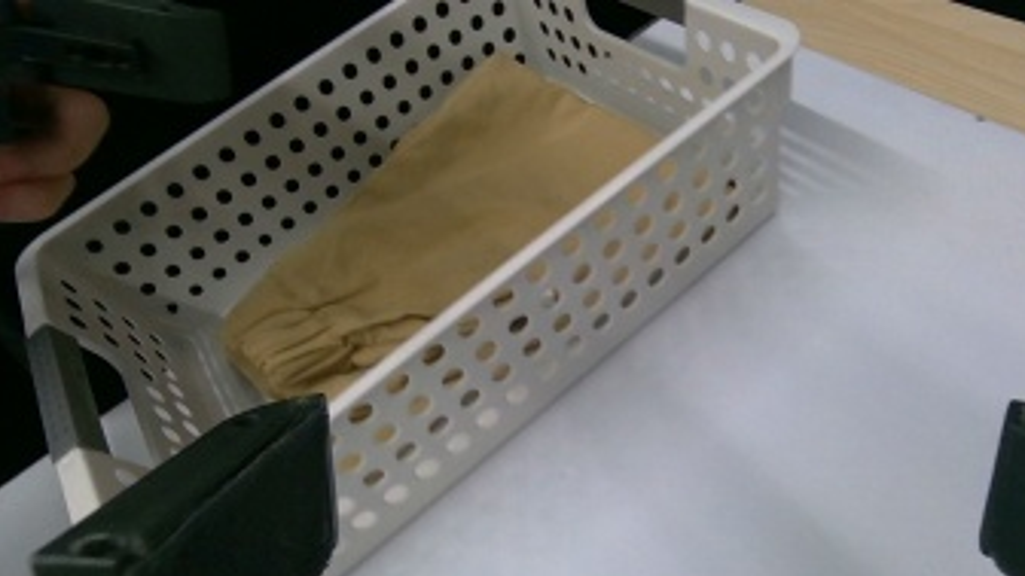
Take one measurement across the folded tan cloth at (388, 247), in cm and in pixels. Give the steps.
True size ≈ 21.9 cm
Edges: (239, 367), (574, 99)
Size in pixels = √((574 − 239)² + (367 − 99)²) = 429 px
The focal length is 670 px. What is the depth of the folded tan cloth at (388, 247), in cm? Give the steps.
Distance from the camera = focal length × true size ÷ size in pixels = 670 × 21.9 ÷ 429 = 34.2 cm
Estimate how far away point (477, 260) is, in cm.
30.9
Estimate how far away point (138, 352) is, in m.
0.305
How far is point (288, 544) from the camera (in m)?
0.076
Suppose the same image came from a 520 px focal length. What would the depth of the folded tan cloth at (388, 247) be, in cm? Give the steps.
Distance from the camera = focal length × true size ÷ size in pixels = 520 × 21.9 ÷ 429 = 26.5 cm
